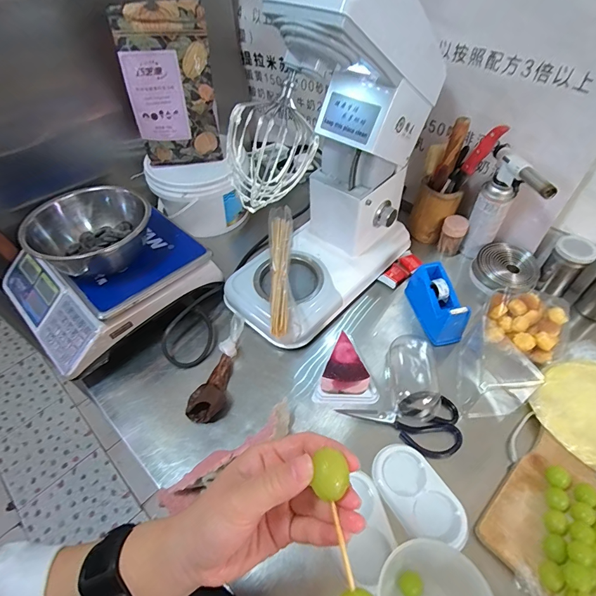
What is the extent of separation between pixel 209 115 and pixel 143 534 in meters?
0.737

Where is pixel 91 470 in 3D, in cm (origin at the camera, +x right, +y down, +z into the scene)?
(-71.8, 60.1, 126.3)

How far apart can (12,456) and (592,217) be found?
1810 millimetres

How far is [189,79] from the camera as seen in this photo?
70.5 cm

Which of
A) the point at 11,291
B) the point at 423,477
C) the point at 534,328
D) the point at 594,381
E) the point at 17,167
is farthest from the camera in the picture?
the point at 17,167

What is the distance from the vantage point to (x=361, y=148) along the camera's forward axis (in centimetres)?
59.7

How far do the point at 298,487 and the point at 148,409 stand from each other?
481 millimetres

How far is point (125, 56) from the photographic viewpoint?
65.2 centimetres

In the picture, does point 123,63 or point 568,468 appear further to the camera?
point 123,63

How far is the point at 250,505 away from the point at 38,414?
1554 millimetres

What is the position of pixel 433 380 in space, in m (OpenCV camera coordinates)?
(0.219, 0.134, 0.588)

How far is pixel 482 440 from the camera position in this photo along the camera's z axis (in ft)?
2.027

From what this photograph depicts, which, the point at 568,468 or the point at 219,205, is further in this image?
the point at 219,205

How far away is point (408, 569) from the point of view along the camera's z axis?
1.477 feet

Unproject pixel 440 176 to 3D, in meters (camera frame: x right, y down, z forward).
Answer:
(0.286, -0.244, 0.730)

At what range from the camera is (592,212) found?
0.649 m

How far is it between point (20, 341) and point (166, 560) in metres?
1.738

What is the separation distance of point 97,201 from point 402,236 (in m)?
0.625

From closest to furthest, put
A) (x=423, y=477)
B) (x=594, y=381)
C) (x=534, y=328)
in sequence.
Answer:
(x=423, y=477), (x=594, y=381), (x=534, y=328)

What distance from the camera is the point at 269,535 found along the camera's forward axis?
9.85 inches

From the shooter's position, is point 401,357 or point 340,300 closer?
point 401,357

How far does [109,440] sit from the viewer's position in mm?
1327

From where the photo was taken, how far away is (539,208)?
0.695 m
